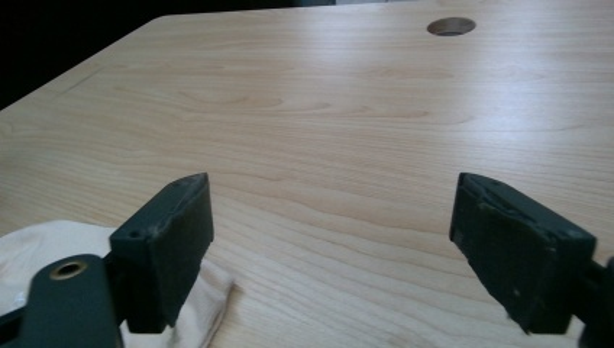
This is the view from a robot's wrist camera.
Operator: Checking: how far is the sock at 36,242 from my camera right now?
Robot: Approx. 21.6 centimetres.
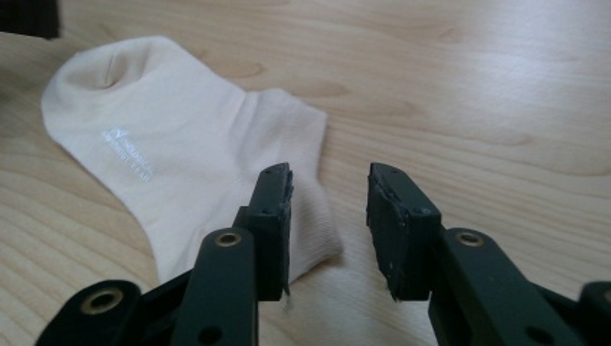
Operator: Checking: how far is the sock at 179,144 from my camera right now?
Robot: Approx. 14.5 centimetres.
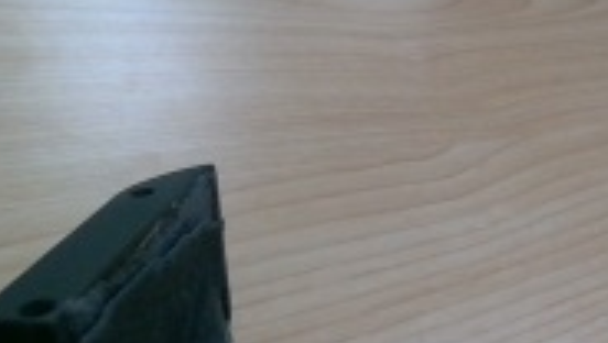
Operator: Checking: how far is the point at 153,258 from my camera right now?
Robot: Approx. 8.1 centimetres.
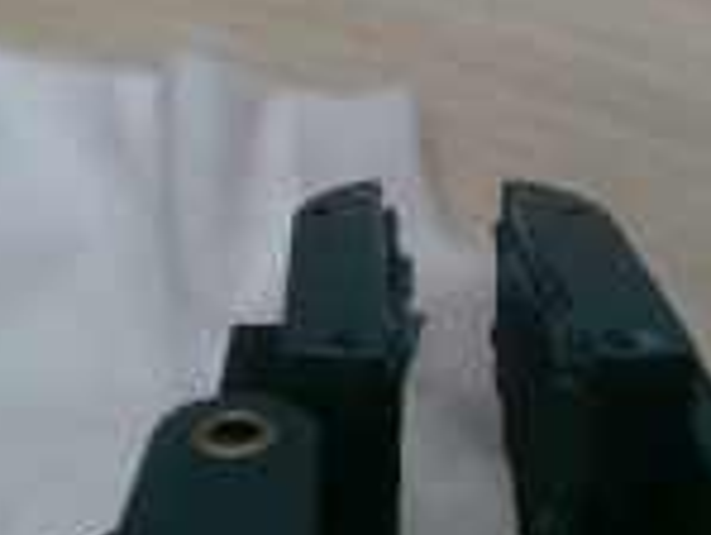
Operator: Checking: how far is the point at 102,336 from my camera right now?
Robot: Approx. 14.6 centimetres.
